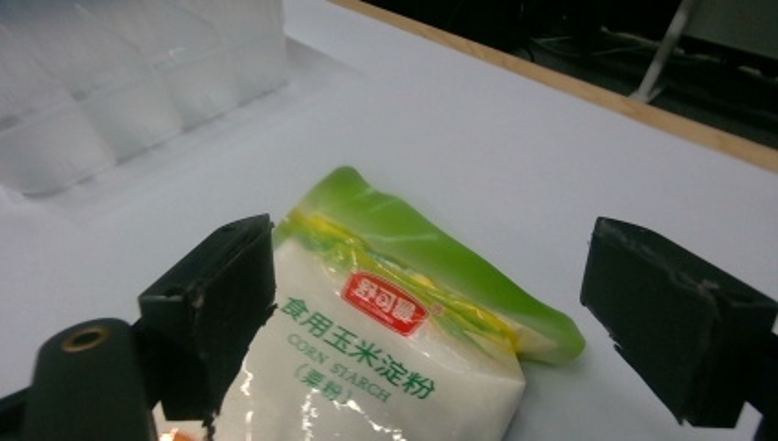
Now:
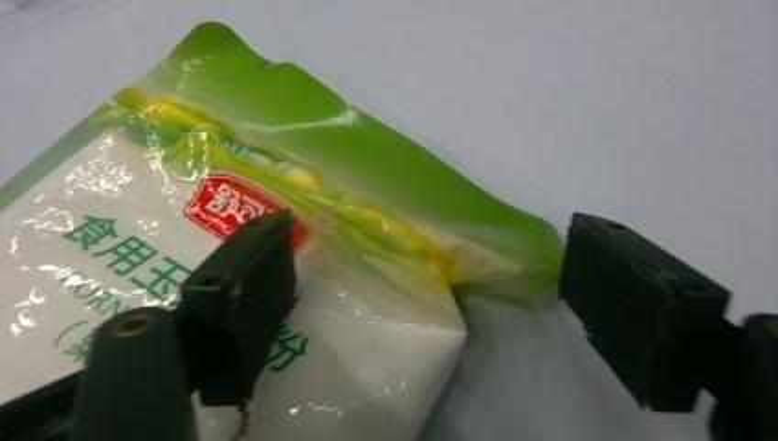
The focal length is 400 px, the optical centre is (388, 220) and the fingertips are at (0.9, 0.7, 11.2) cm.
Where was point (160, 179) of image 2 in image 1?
[323, 273]
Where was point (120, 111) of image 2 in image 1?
[292, 226]
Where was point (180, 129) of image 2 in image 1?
[332, 240]
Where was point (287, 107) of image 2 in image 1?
[394, 225]
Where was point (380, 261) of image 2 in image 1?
[475, 335]
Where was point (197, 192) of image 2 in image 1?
[347, 282]
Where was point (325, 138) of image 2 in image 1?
[426, 250]
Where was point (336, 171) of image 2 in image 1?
[440, 275]
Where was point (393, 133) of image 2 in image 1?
[465, 248]
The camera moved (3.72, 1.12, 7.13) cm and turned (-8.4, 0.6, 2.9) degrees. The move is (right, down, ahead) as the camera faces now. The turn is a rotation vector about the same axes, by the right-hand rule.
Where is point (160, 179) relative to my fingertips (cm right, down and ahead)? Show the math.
In image 1: (323, 273)
Lens distortion: small
With the camera's turn undone = (323, 273) rotated by (8.4, -0.6, -2.9) degrees = (321, 217)
Disparity in x = 321 − 160 = 161 px
Pixels from centre = 321 − 388 = -67 px
Depth = (focal length × move right − pixels from centre × move ahead) / disparity = (400 × 3.72 − (-67) × 7.13) / 161 = (1488 − (-477.71)) / 161 = 1965.71 / 161 = 12.2 cm
Right of the camera = (x − centre x) × depth / focal length = (160 − 388) × 12.2 / 400 = -7.0 cm
Down from the camera = (y − centre y) × depth / focal length = (179 − 220) × 12.2 / 400 = -1.3 cm
From the fingertips = (right, down, depth) − fingertips = (-7.0, -1.3, 12.2) − (0.9, 0.7, 11.2) = (-7.9, -2.0, 1.0) cm
Would closing now pinch that exact spot? no
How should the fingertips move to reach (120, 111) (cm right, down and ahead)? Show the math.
In image 1: (292, 226)
Lens distortion: small
With the camera's turn undone = (292, 226) rotated by (8.4, -0.6, -2.9) degrees = (286, 172)
Disparity in x = 286 − 120 = 166 px
Pixels from centre = 286 − 388 = -102 px
Depth = (focal length × move right − pixels from centre × move ahead) / disparity = (400 × 3.72 − (-102) × 7.13) / 166 = (1488 − (-727.26)) / 166 = 2215.26 / 166 = 13.3 cm
Right of the camera = (x − centre x) × depth / focal length = (120 − 388) × 13.3 / 400 = -8.9 cm
Down from the camera = (y − centre y) × depth / focal length = (111 − 220) × 13.3 / 400 = -3.6 cm
From the fingertips = (right, down, depth) − fingertips = (-8.9, -3.6, 13.3) − (0.9, 0.7, 11.2) = (-9.8, -4.3, 2.1) cm
Would closing now pinch that exact spot? no
